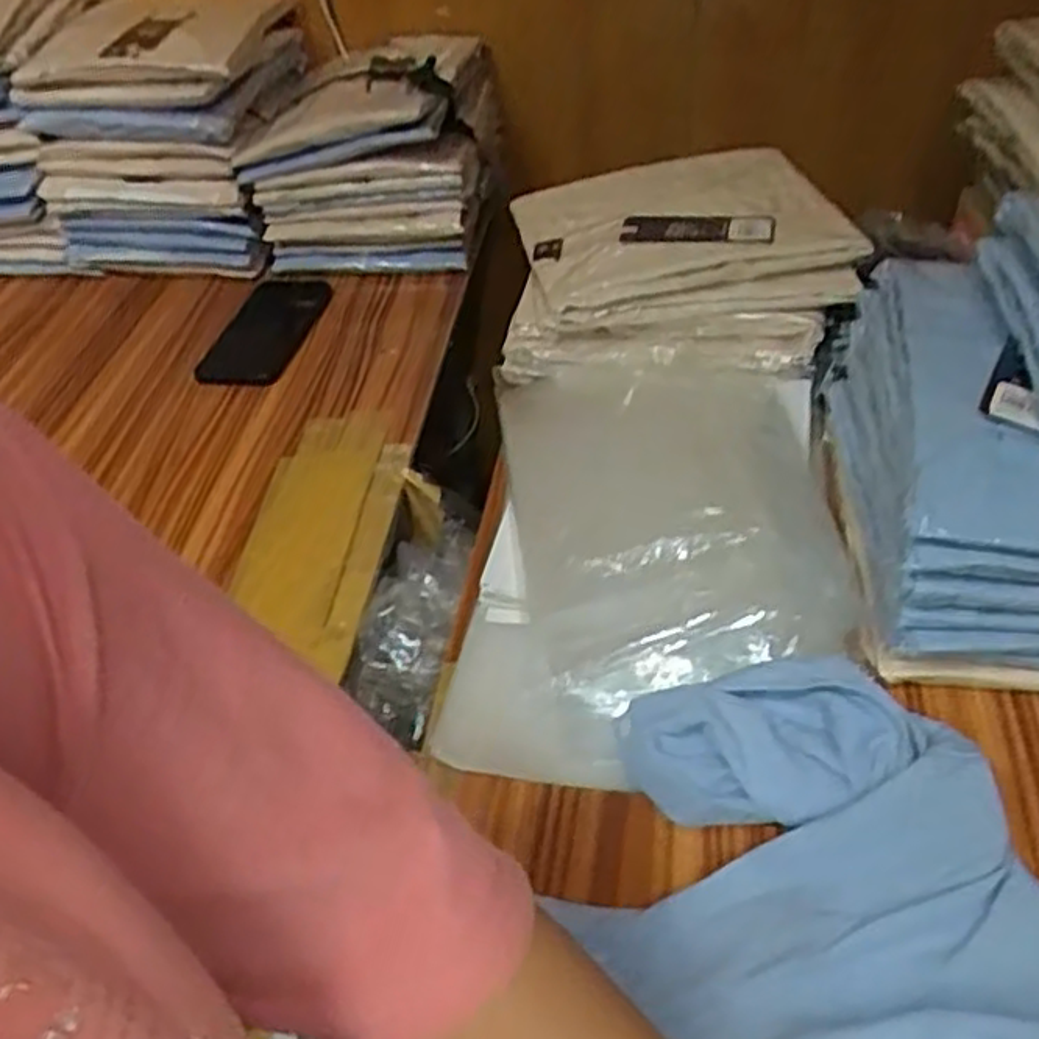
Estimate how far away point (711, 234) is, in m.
0.80
